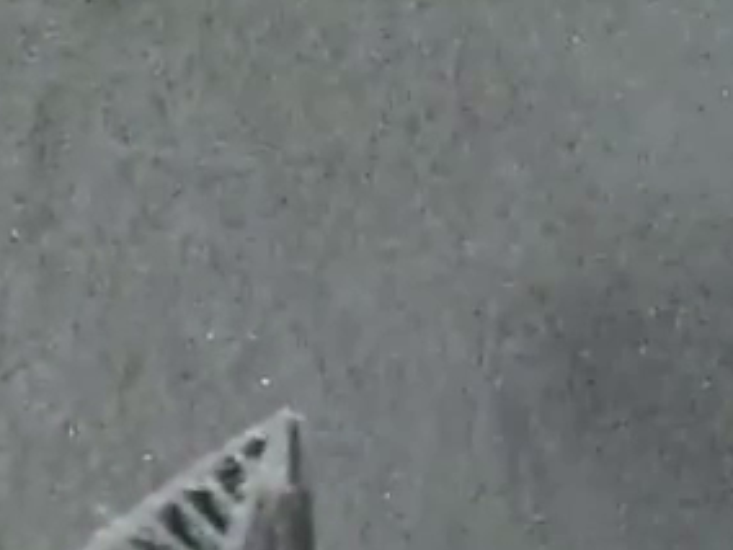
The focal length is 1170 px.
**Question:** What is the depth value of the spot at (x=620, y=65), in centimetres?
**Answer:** About 19.1 centimeters from the camera.

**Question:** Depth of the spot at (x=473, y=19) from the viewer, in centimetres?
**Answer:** Somewhere near 19.8 centimeters.

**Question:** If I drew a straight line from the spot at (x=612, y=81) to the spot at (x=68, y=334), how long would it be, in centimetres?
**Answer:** Just about 9.8 centimeters.

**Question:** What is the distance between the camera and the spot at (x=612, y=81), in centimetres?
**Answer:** I'd estimate 19.1 centimeters.

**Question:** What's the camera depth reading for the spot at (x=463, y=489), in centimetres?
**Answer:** Close to 17.6 centimeters.

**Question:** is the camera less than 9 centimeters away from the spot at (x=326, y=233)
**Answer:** no

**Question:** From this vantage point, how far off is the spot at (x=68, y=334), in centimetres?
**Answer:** Looks like 19.3 centimeters.

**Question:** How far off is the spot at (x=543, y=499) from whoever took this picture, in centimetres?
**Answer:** Looks like 17.3 centimeters.

